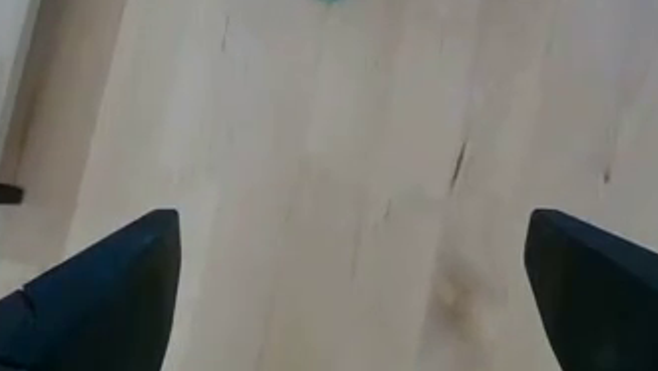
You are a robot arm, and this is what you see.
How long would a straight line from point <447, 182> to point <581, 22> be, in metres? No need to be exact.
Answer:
0.13 m
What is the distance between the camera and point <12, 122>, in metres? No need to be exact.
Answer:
0.43 m
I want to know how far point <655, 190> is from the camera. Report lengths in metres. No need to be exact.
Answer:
0.40 m
